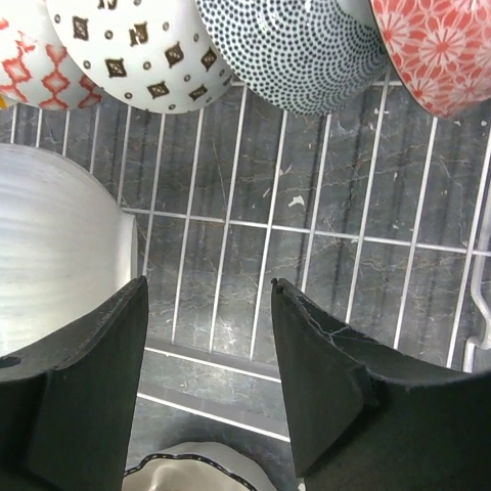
[INFO] L/R of the glossy white bowl at [191, 465] w.r.t. gripper: left
